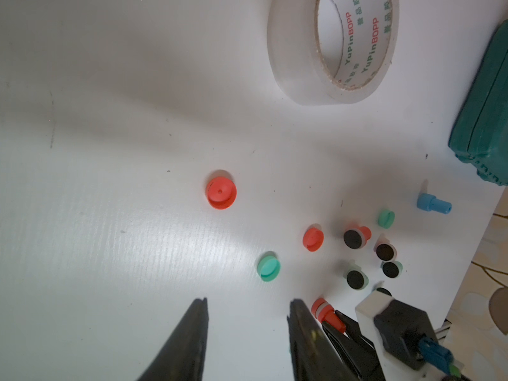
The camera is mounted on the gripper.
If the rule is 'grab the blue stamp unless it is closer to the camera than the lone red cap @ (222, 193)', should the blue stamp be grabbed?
yes

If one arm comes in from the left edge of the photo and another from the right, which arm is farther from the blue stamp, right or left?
left

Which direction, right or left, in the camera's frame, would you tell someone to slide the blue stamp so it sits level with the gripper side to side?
left

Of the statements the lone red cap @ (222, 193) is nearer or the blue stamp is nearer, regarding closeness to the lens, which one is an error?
the blue stamp is nearer

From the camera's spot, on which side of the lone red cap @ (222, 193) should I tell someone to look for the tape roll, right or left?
right

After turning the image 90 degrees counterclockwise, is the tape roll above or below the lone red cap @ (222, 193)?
above

